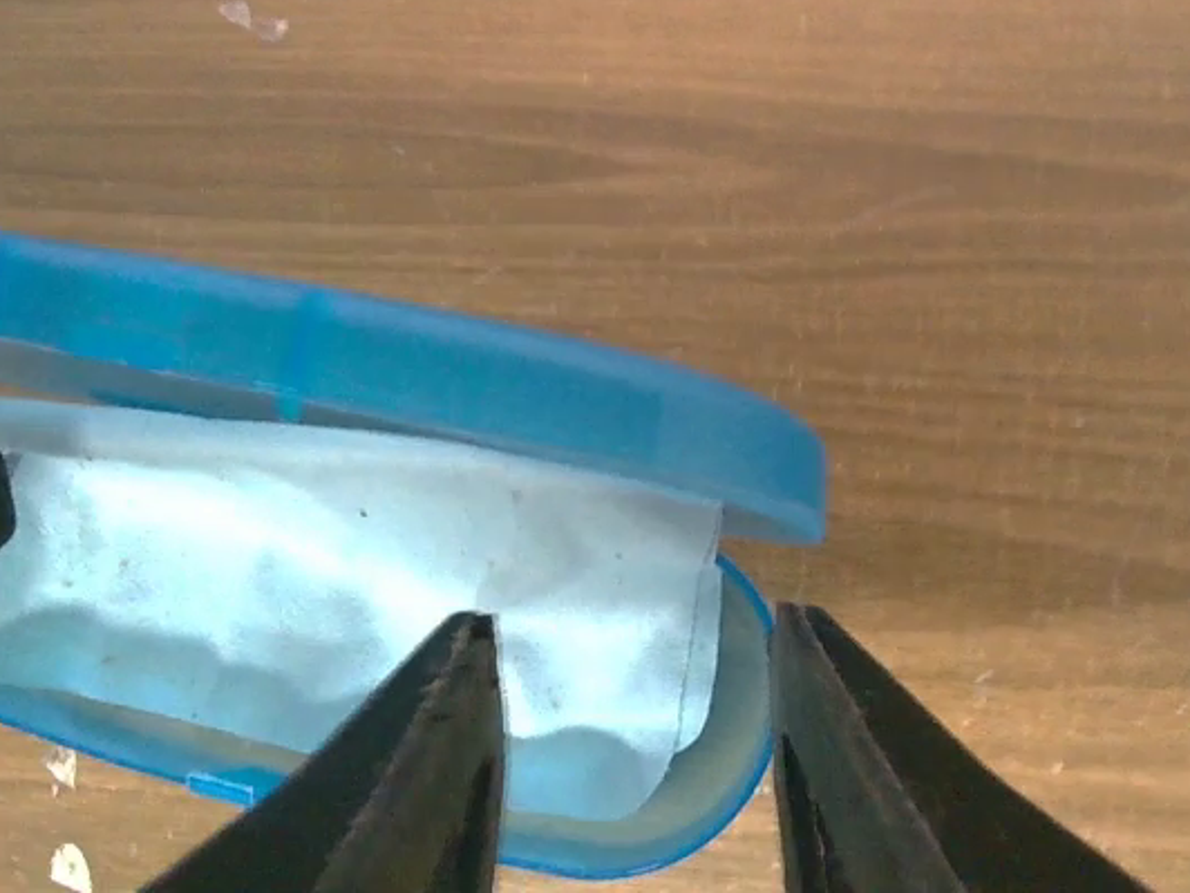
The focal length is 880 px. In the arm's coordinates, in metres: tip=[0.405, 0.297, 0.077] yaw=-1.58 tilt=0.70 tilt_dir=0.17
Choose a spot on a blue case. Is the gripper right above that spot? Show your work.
Blue case: pixel (43, 316)
Going straight down, the gripper lands at: (684, 624)
Offset right in the picture ≈ -0.064 m
Offset up in the picture ≈ 0.038 m
Picture right, in the arm's axes = (cos(yaw), sin(yaw)) = (cos(-1.58), sin(-1.58)) = (-0.009, -1.000)
Picture up, in the arm's axes = (-sin(yaw), cos(yaw)) = (1.000, -0.009)
Move = offset right · picture right + offset up · picture up = -0.064 · (-0.009, -1.000) + 0.038 · (1.000, -0.009) = (0.039, 0.064) m
New position = tip + move = (0.405, 0.297) + (0.039, 0.064) = (0.444, 0.361) m
Length of the move = √(0.039² + 0.064²) = 0.075 m
Lined up (within 0.02 m)? 0.075 ≥ 0.02, so no
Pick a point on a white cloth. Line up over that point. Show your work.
White cloth: pixel (218, 574)
Going straight down, the gripper lands at: (684, 624)
Offset right in the picture ≈ -0.089 m
Offset up in the picture ≈ 0.009 m
Picture right, in the arm's axes = (cos(yaw), sin(yaw)) = (cos(-1.58), sin(-1.58)) = (-0.009, -1.000)
Picture up, in the arm's axes = (-sin(yaw), cos(yaw)) = (1.000, -0.009)
Move = offset right · picture right + offset up · picture up = -0.089 · (-0.009, -1.000) + 0.009 · (1.000, -0.009) = (0.010, 0.089) m
New position = tip + move = (0.405, 0.297) + (0.010, 0.089) = (0.415, 0.386) m
Length of the move = √(0.010² + 0.089²) = 0.090 m
Lined up before moving (within 0.02 m)? 0.090 ≥ 0.02, so no
